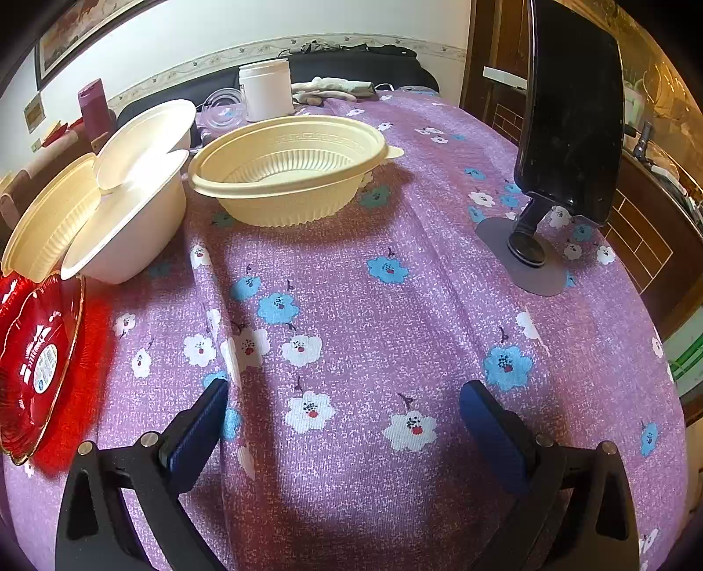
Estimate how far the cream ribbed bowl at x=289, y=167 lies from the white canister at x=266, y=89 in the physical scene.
23.1 centimeters.
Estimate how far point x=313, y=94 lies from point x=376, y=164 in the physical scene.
39.0 centimeters.
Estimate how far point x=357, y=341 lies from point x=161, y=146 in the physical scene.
34.7 centimeters.
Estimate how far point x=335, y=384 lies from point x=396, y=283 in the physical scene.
6.6 centimeters.
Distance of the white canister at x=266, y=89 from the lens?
30.8 centimeters.
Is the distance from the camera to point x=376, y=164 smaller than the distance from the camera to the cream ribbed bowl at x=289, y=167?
Yes.
